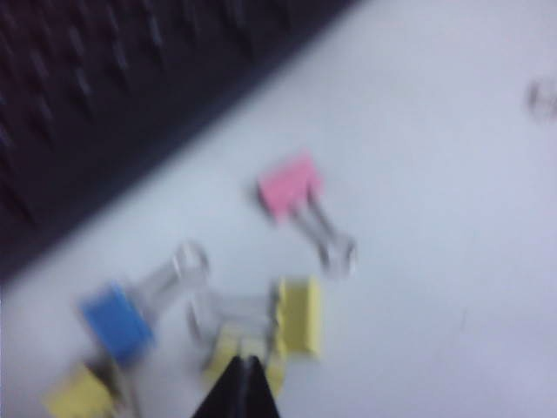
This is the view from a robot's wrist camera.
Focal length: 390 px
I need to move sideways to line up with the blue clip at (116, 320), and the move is 54 millimeters left.
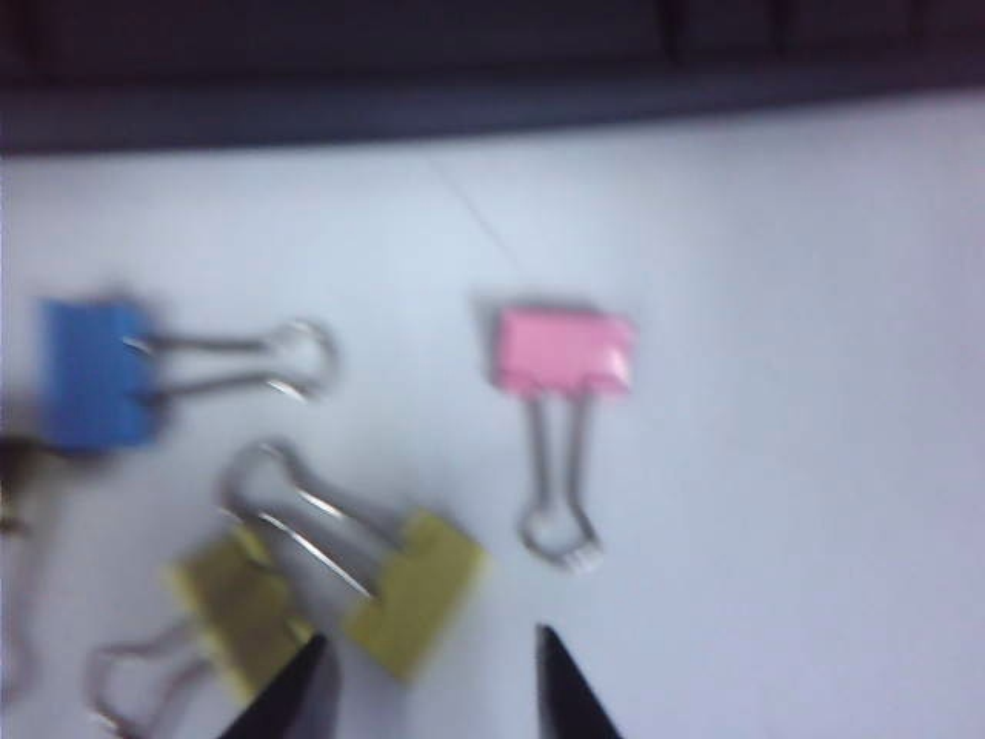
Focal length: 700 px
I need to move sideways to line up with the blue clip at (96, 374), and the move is 61 millimeters left.
